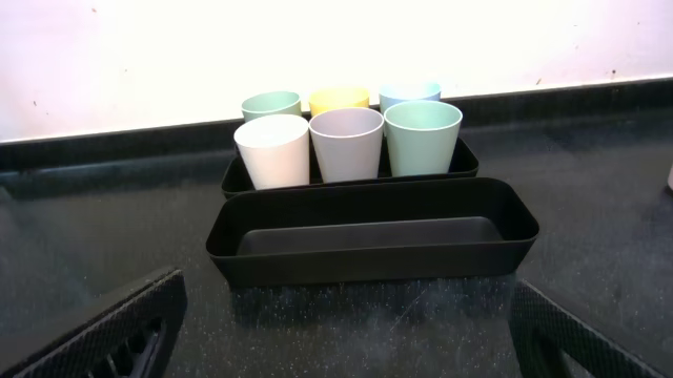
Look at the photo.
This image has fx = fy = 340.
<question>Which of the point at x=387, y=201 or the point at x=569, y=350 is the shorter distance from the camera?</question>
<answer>point at x=569, y=350</answer>
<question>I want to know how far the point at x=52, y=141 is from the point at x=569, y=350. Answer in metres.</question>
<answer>0.666</answer>
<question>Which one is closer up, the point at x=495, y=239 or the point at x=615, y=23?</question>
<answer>point at x=495, y=239</answer>
